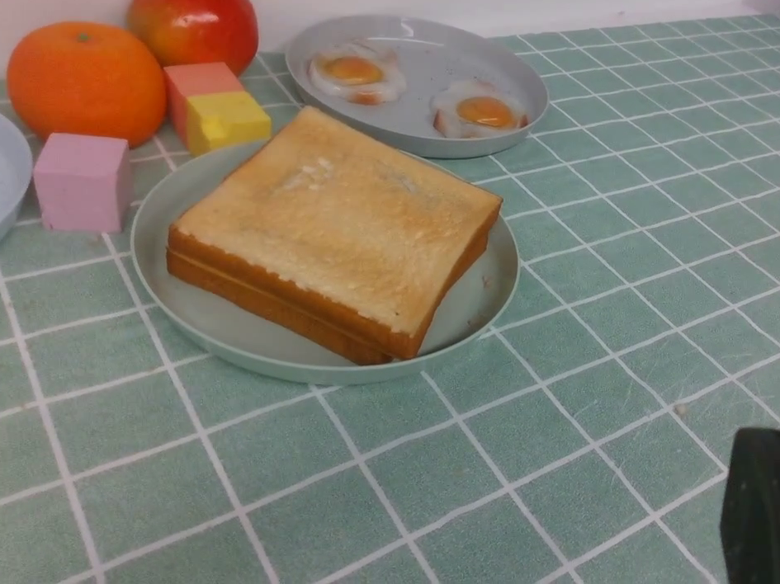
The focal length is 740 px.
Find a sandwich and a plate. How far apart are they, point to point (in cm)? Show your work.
Sandwich: pixel (334, 236), depth: about 33.6 cm
Plate: pixel (231, 333), depth: about 33.4 cm
Offset in the image plane: about 6.3 cm
Depth offset = 33.6 - 33.4 = 0.2 cm
Distance = sqrt(offset in the image plane^2 + depth offset^2) = sqrt(6.3^2 + 0.2^2) = 6.3 cm
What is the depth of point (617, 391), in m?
0.37
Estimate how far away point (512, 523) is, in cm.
29.7
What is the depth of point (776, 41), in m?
0.88
